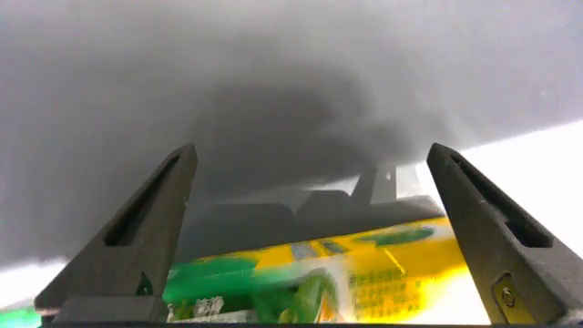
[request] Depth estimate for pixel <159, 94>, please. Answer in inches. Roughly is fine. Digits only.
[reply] 6
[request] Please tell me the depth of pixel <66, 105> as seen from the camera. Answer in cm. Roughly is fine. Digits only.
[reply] 14
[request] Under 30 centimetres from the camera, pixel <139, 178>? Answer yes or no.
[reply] Yes.
